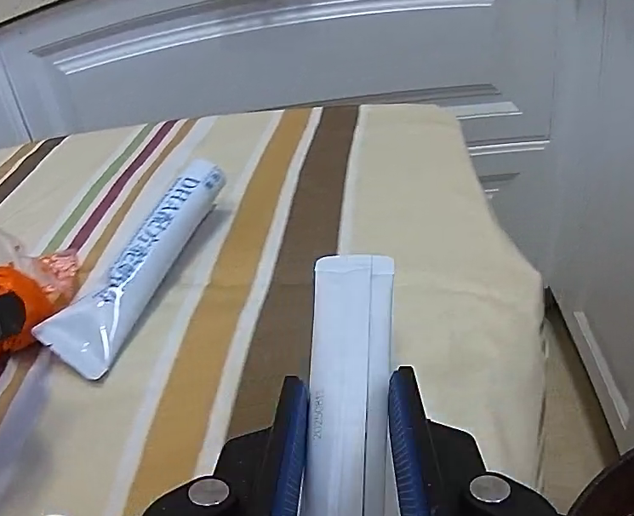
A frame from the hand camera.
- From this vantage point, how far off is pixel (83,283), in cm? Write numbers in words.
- Twenty-seven centimetres
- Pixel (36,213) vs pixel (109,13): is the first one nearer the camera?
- Yes
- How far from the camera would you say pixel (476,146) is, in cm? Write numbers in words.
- Seventy-three centimetres
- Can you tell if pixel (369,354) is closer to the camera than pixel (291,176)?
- Yes
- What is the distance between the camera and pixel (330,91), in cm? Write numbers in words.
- Sixty-seven centimetres
